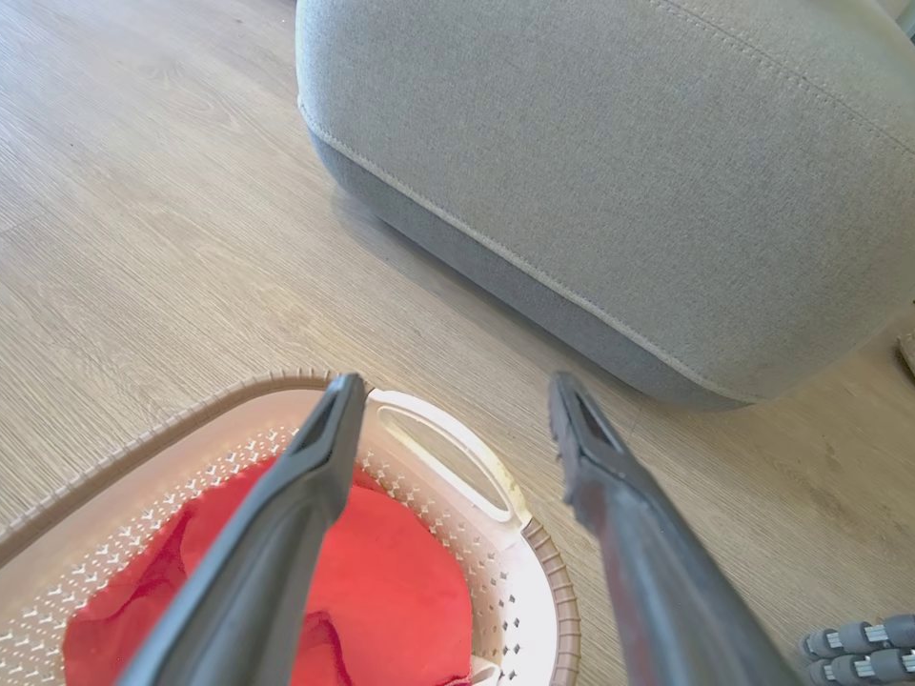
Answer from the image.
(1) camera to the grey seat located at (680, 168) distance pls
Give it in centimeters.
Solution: Looks like 32.2 cm.
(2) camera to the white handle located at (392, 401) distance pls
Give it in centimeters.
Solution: Looks like 26.3 cm.
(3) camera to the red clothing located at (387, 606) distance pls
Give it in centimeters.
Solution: Looks like 25.9 cm.
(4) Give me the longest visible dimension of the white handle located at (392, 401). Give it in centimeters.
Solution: I'd put the white handle located at (392, 401) at 10.9 cm.
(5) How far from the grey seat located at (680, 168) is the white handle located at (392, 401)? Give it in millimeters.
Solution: Somewhere around 251 mm.
